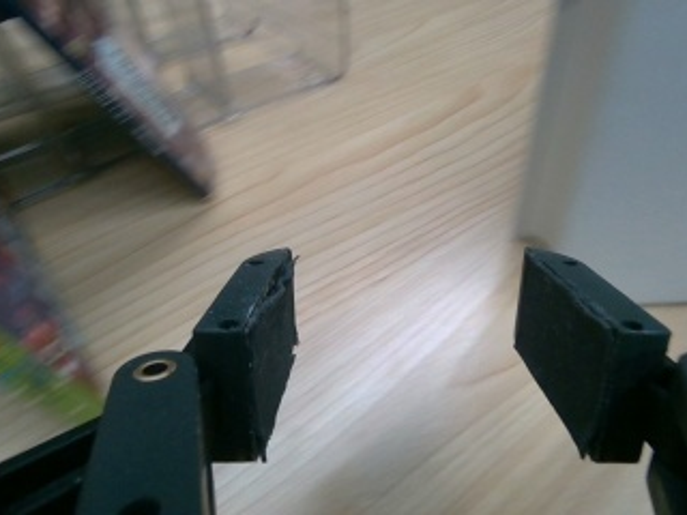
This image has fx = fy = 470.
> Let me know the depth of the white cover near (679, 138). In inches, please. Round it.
5 inches from the camera.
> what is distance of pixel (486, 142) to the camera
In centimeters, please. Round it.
Depth: 23 centimeters.
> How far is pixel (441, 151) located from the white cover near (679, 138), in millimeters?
That's roughly 106 millimeters.
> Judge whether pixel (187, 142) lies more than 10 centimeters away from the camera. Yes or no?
Yes
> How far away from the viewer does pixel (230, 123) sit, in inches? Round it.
It's about 10 inches away.
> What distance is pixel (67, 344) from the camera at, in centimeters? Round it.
Roughly 15 centimeters.
